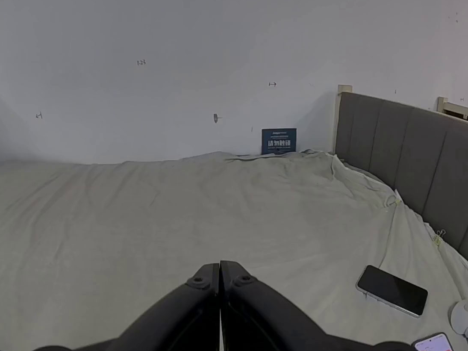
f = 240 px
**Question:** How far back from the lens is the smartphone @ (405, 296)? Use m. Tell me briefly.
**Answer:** 0.329 m from the camera.

